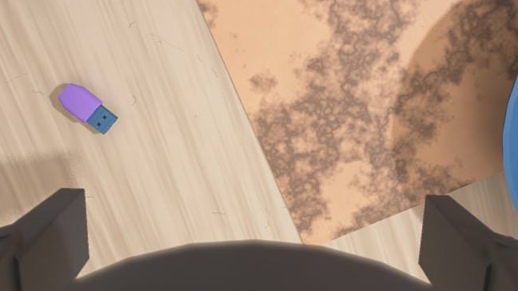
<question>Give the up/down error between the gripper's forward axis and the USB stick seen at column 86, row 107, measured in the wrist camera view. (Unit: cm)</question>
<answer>0.9 up</answer>
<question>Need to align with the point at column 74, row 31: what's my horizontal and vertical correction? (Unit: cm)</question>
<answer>10.1 to the left; 5.0 up</answer>
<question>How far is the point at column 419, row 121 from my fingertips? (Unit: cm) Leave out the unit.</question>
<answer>17.0</answer>
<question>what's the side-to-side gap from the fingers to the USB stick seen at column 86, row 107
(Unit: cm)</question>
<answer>9.5 to the left</answer>
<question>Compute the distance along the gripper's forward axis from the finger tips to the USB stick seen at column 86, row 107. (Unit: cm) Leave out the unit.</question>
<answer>12.8</answer>
